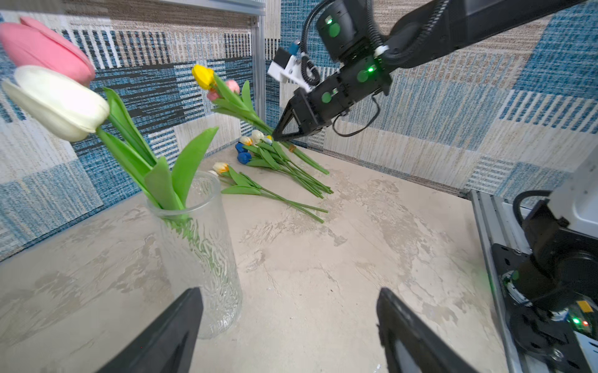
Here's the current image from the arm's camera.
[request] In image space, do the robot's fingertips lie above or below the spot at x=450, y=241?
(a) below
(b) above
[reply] a
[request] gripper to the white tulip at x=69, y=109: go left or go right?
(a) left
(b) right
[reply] a
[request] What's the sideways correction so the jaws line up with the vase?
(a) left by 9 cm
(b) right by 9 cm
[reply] a
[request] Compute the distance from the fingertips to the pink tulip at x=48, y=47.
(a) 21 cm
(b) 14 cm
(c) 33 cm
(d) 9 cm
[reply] a
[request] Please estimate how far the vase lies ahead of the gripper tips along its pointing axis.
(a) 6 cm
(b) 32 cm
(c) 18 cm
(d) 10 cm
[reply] d
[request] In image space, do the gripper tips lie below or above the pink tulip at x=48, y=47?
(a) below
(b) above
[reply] a
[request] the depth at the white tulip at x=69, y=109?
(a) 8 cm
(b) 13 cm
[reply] b
